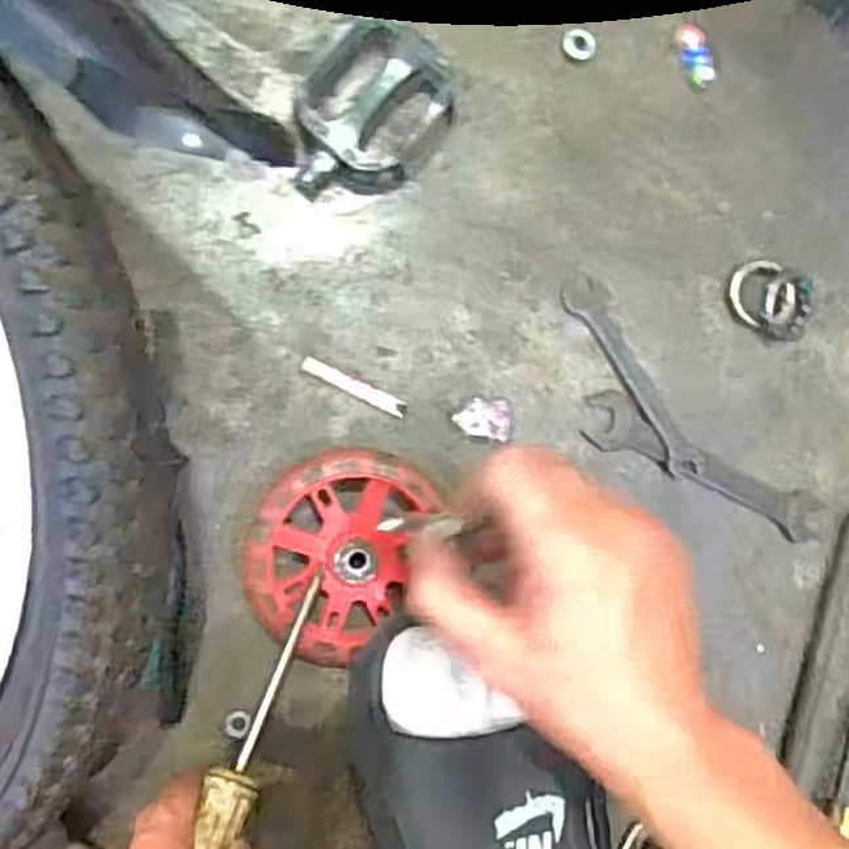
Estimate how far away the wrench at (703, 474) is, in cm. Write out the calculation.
Edges: (584, 402), (820, 532)
True span parallel to the image plane ≈ 14.3 cm
Span in pixels = sqrt((820 - 584)^2 + (532 - 402)^2) = 269 px
Focal length ≈ 870 px
Depth = focal length * true span / span in pixels = 870 * 14.3 / 269 = 46.2 cm
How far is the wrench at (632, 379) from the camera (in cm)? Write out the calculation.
Edges: (571, 277), (697, 476)
True span parallel to the image plane ≈ 12.3 cm
Span in pixels = sqrt((697 - 571)^2 + (476 - 277)^2) = 236 px
Depth = focal length * true span / span in pixels = 870 * 12.3 / 236 = 45.3 cm
